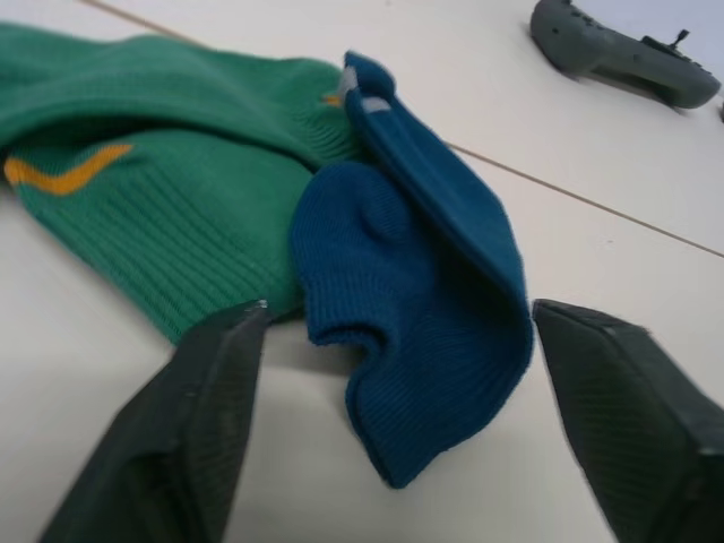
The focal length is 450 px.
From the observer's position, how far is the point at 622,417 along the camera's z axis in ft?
0.228

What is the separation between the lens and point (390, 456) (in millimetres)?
115

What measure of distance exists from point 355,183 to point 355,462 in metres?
0.080

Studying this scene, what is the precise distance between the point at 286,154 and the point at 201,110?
1.23 inches

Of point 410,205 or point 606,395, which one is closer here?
point 606,395

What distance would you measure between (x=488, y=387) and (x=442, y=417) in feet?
0.050

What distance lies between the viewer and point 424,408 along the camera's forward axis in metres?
0.120

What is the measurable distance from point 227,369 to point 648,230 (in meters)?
0.270

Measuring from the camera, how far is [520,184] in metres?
0.234

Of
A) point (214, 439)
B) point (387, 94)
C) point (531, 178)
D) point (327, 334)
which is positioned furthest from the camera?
point (531, 178)

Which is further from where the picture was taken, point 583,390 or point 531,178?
point 531,178

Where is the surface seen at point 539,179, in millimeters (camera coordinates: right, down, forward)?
(97, -50, 244)

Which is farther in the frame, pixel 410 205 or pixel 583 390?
pixel 410 205

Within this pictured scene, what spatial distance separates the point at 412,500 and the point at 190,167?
0.110 metres

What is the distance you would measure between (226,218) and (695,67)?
49.3 centimetres

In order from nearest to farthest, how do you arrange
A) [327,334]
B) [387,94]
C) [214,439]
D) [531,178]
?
[214,439] → [327,334] → [387,94] → [531,178]

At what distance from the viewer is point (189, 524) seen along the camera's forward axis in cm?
6.1

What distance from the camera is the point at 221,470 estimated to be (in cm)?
6.9

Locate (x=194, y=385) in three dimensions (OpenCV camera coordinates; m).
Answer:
(-0.024, 0.016, 0.064)

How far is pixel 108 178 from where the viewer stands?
118 mm

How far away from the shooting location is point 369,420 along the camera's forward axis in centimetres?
11.5

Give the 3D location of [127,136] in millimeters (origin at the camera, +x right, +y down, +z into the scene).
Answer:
(-66, -38, 125)

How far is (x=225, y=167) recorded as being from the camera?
13.0 cm
